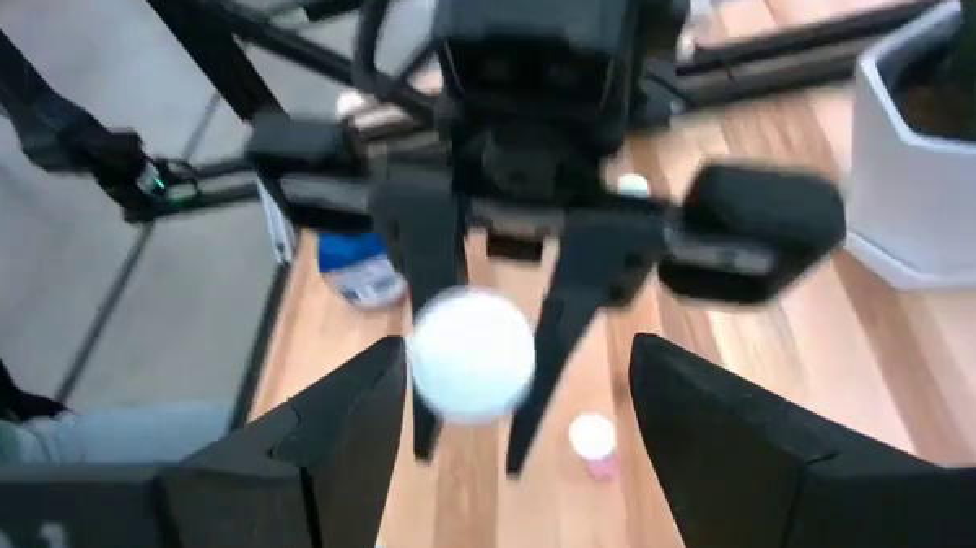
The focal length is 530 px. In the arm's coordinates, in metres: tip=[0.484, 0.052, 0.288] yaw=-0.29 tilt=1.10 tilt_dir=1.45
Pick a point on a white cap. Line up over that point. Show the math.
White cap: at (592, 434)
Spot straight below the gripper: (523, 360)
Offset right in the picture: about -0.006 m, after correcting for the viewing angle (in raw pixels, the point is right of the landing spot)
Offset up in the picture: about 0.076 m, after correcting for the viewing angle (in raw pixels, the point is below the landing spot)
Picture right, in the arm's axes = (cos(yaw), sin(yaw)) = (cos(-0.29), sin(-0.29)) = (0.958, -0.286)
Picture up, in the arm's axes = (-sin(yaw), cos(yaw)) = (0.286, 0.958)
Move = offset right * picture right + offset up * picture up = -0.006 * (0.958, -0.286) + 0.076 * (0.286, 0.958) = (0.016, 0.075) m
Goal = tip + move = (0.484, 0.052) + (0.016, 0.075) = (0.500, 0.127) m
Length of the move = sqrt(0.016^2 + 0.075^2) = 0.077 m
Already lined up (within 0.02 m)? 0.077 >= 0.02, so no
